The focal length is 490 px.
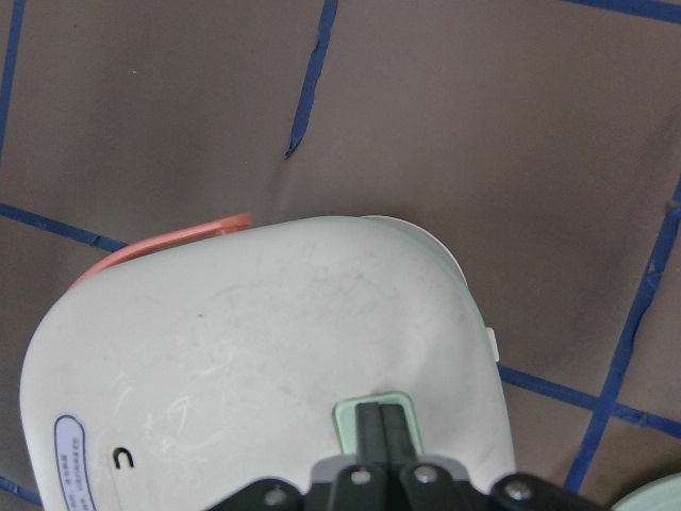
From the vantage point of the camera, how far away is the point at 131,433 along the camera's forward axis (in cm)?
17.3

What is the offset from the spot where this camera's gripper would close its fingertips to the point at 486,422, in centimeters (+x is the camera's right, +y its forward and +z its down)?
(3.5, 0.1, -0.5)

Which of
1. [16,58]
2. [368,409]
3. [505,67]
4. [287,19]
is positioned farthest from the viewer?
[16,58]

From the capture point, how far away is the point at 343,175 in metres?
0.34

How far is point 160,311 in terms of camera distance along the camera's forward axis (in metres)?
0.17

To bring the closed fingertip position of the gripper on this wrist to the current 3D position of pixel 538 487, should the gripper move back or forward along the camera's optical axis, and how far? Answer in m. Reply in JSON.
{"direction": "back", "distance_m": 0.054}

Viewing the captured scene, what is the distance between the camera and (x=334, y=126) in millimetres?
335

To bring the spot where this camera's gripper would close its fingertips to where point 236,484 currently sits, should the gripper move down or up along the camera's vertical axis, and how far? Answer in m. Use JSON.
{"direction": "down", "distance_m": 0.019}

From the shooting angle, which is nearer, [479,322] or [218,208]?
[479,322]

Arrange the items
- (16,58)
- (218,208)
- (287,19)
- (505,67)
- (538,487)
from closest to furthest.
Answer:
1. (538,487)
2. (505,67)
3. (287,19)
4. (218,208)
5. (16,58)

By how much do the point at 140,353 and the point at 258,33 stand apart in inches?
9.92

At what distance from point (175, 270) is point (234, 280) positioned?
24 millimetres

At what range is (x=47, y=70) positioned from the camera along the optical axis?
37.8 centimetres

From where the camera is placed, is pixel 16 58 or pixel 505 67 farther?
pixel 16 58

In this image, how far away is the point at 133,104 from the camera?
0.36 m

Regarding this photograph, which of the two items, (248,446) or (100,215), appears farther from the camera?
(100,215)

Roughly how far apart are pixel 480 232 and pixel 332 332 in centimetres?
19.2

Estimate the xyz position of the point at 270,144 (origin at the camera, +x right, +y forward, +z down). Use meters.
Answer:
(-0.053, 0.346, -0.076)

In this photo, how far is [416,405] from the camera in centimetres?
15.5

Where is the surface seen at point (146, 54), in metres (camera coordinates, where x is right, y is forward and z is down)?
(-0.147, 0.359, -0.144)

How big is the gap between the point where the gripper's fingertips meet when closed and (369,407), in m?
0.01

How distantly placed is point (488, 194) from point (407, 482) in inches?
9.38

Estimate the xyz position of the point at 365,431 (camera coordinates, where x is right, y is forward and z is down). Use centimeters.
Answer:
(0.5, 13.8, 5.1)

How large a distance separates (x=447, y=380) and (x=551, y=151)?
0.21 meters

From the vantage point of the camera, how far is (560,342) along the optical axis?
0.32 m

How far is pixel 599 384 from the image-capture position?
0.32 metres

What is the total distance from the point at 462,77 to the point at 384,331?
0.22 meters
